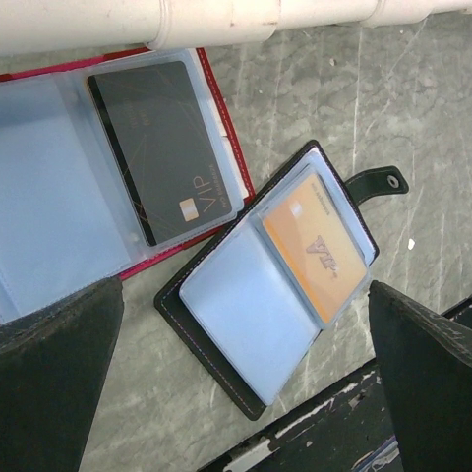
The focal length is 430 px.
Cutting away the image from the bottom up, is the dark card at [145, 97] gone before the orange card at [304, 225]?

no

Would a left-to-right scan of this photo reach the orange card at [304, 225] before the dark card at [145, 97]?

no

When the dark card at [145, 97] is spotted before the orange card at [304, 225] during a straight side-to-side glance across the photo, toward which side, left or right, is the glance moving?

right

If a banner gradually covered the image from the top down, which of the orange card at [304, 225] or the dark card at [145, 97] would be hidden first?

the dark card

